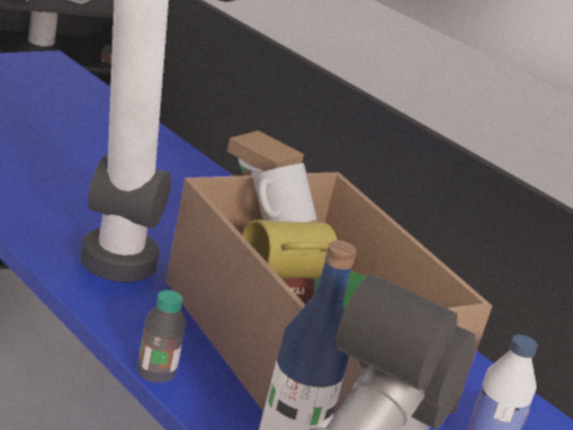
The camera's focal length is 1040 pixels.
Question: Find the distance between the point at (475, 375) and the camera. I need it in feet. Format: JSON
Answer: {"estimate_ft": 4.9}

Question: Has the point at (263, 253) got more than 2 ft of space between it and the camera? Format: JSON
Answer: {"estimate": true}

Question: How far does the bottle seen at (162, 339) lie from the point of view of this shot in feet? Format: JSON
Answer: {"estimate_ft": 4.2}

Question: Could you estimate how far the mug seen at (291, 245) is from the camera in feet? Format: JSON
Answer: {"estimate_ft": 4.5}

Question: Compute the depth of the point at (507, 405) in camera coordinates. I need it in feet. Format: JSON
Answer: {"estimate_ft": 4.0}

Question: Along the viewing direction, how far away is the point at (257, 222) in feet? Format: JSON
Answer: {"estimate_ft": 4.6}

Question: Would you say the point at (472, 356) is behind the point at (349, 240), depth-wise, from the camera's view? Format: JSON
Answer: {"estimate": false}

